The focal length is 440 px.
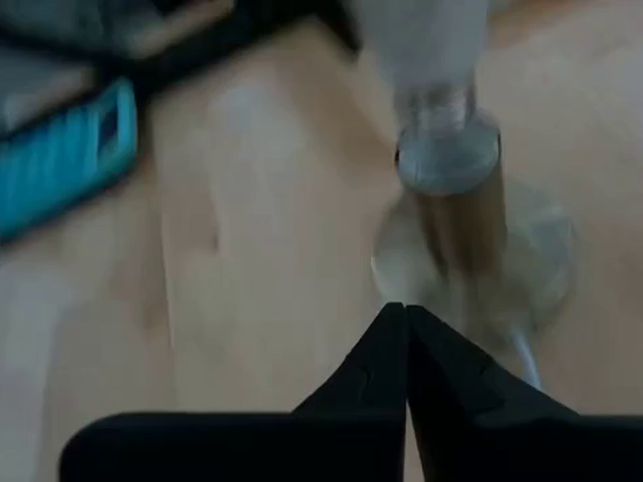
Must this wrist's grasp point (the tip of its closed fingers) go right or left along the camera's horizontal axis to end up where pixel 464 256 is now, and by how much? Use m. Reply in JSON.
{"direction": "right", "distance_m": 0.044}

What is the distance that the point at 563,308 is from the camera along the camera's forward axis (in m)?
0.18

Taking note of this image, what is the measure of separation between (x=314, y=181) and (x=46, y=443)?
0.21m

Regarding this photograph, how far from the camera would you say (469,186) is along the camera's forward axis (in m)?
0.16

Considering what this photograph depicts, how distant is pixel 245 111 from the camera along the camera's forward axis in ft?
1.24

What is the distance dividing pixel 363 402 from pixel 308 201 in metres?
0.23

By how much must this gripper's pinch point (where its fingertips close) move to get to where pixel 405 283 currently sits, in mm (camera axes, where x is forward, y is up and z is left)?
(113, -2, -23)

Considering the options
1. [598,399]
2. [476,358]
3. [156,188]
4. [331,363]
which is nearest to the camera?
[476,358]

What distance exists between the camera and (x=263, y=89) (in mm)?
391

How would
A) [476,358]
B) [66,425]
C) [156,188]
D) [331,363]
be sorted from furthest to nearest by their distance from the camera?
[156,188]
[66,425]
[331,363]
[476,358]

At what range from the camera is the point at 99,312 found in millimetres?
298

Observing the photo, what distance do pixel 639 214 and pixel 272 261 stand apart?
0.20 metres

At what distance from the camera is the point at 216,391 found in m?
0.23

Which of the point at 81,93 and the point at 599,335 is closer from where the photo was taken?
the point at 599,335

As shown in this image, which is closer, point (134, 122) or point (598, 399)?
point (598, 399)

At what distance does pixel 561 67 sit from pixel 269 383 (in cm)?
26.2

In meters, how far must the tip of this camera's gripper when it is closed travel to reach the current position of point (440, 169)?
0.07

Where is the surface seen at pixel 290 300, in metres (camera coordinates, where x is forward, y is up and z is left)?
(0.245, -0.033, 0.017)

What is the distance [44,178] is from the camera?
385mm

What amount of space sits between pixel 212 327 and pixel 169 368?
0.103 feet

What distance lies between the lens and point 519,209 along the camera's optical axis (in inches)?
8.74

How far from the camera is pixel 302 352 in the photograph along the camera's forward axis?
223 millimetres

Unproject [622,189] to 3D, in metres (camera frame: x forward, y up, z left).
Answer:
(0.206, 0.026, -0.150)

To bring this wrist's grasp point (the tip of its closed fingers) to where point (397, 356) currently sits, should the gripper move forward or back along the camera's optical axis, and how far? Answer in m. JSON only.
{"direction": "back", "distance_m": 0.033}

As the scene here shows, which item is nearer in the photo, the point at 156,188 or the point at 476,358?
the point at 476,358

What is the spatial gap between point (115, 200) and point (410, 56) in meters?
0.31

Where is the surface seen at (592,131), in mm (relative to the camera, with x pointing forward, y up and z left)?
(233, 61, -152)
